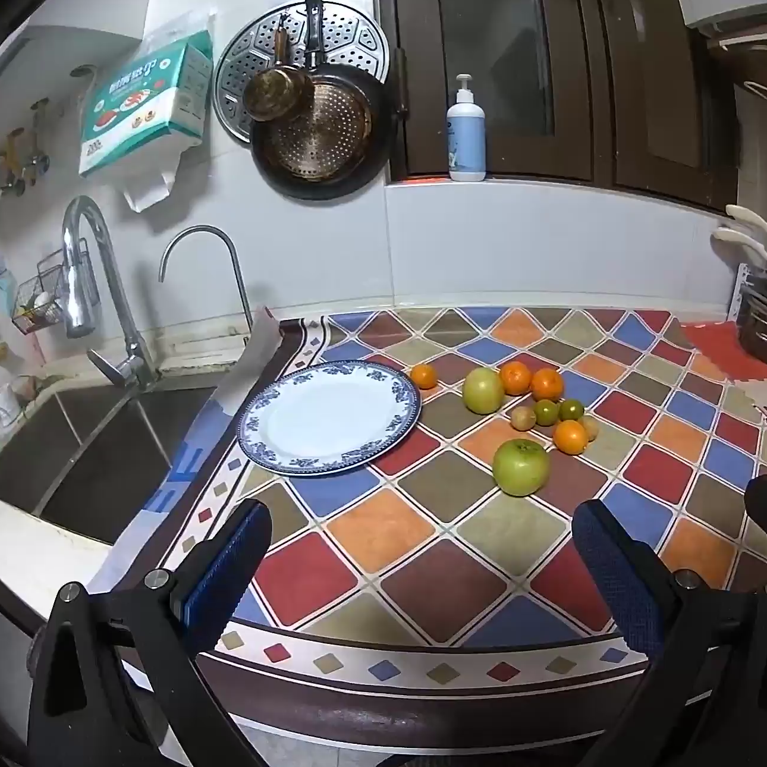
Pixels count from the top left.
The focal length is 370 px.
Input: Relative to where the green apple @ column 521, row 467 is, is the pump bottle closer to the lens or farther from it?
Output: farther
Input: Going by the photo, to move the blue-rimmed white plate @ column 331, row 417 to where the pump bottle is, would you go right or left?
Output: right
Input: Direction check: does moving the yellow-green apple @ column 484, row 390 to the blue-rimmed white plate @ column 331, row 417 mean going left or right in the image?
Output: left
Input: Moving the green apple @ column 521, row 467 horizontally to reach the blue-rimmed white plate @ column 331, row 417: right or left?
Output: left
Input: Is the yellow-green apple @ column 484, row 390 less than 1 inch wide from edge to edge? (Y/N)
Output: N
Input: Tell me if the pump bottle is up or down from the blue-rimmed white plate @ column 331, row 417 in this photo.
Output: up
